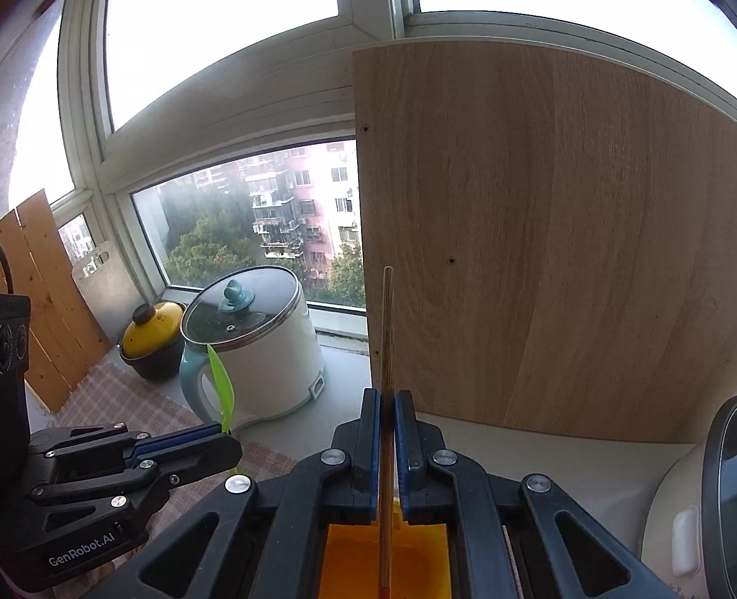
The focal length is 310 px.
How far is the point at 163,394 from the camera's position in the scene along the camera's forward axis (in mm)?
433

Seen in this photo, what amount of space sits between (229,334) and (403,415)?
0.870 ft

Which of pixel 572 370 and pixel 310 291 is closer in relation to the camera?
pixel 572 370

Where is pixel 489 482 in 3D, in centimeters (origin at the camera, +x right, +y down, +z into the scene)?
(3.1, 4.7, 6.4)

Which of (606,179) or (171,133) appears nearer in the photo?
(606,179)

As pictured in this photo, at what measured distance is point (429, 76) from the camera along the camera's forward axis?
0.201 meters

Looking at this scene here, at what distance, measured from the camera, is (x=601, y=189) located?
0.184 meters

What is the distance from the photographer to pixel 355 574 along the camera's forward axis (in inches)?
8.22

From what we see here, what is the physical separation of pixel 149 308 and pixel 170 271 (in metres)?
0.280

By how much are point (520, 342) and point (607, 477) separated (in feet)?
0.727

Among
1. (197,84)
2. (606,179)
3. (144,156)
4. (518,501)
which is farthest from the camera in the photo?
(144,156)

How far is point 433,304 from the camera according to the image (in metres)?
0.297

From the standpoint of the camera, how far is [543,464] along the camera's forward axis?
0.278 meters

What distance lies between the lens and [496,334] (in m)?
0.283

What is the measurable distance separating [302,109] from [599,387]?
44.3cm

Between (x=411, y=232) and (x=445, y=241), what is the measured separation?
3.3cm

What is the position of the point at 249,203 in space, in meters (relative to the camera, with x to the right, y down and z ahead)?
(-0.202, -0.164, 0.472)

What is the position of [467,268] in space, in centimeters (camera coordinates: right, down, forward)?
(9.0, -2.9, 26.7)

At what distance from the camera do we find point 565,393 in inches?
10.91

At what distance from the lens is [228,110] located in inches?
11.91

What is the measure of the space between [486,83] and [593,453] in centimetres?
42.0

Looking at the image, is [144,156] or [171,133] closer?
[171,133]

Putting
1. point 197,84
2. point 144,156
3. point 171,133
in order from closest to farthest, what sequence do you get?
point 197,84, point 171,133, point 144,156
